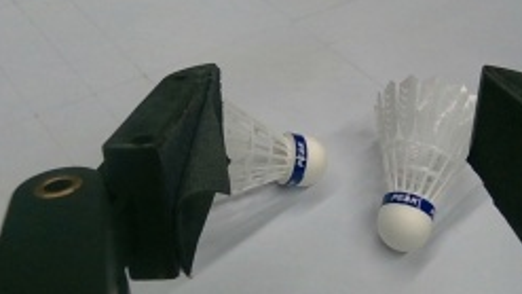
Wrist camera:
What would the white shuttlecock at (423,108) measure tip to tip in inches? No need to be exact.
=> 3 inches.
